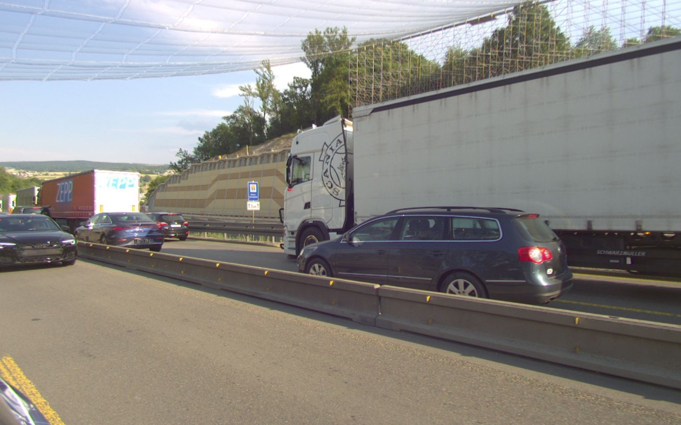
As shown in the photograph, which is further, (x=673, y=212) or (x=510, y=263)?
(x=673, y=212)

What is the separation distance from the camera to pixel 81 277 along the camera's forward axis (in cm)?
912

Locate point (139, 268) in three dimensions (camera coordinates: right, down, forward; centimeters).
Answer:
(-502, 137, 999)

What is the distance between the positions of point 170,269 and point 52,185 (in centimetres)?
2840

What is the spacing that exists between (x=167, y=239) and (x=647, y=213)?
13503 mm

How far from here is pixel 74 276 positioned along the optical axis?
9193mm

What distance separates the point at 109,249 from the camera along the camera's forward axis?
37.7ft

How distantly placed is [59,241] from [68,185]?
62.2 feet

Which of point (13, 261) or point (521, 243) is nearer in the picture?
point (521, 243)

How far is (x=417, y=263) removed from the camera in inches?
228

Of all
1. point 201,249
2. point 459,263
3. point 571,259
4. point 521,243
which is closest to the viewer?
point 571,259

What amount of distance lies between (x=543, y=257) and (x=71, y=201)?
30.3 m

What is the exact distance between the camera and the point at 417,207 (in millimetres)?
6123

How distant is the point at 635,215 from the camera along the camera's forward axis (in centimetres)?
632

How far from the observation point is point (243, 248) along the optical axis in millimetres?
16309

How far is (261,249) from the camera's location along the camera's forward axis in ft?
52.6

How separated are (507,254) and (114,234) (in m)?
12.5

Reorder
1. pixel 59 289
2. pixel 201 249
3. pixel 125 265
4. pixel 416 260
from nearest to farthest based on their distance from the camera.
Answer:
1. pixel 416 260
2. pixel 59 289
3. pixel 125 265
4. pixel 201 249

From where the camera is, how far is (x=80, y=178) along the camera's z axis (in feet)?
83.9

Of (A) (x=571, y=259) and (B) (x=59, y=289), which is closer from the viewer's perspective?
(A) (x=571, y=259)

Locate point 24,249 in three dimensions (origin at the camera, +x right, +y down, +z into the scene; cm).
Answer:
(-865, 98, 1093)

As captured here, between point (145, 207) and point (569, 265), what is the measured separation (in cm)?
2601

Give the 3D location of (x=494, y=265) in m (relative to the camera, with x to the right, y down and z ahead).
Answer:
(1.92, 0.64, 4.99)
